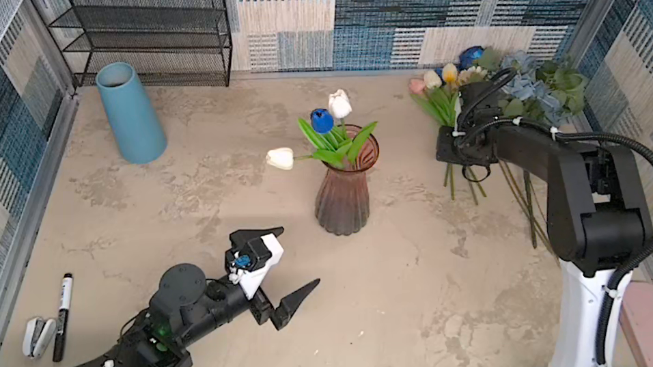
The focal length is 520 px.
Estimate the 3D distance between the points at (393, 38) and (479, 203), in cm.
43.2
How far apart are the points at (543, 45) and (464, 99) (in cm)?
46.6
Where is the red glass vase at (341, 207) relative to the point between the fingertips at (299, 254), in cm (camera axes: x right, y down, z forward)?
8.4, -3.1, 25.0
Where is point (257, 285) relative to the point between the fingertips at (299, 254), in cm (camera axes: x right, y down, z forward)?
-5.6, 1.8, -9.2
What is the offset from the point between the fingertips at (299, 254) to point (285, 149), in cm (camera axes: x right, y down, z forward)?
-2.1, -15.8, 1.1
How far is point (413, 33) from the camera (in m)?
1.21
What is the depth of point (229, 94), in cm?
119.2
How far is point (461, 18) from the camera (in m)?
1.18
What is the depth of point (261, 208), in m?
1.02
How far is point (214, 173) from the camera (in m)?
1.06
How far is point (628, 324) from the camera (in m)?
0.85
